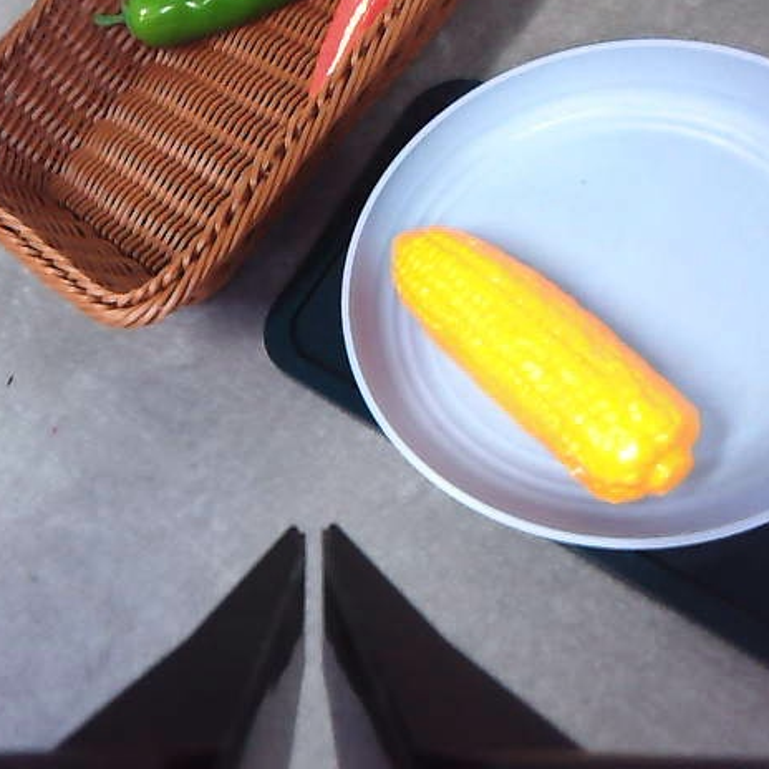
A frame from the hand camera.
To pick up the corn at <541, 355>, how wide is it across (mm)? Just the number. 42
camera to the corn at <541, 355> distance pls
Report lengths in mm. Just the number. 249
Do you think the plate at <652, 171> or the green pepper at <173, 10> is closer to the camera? plate
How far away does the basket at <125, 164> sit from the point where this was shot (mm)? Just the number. 393
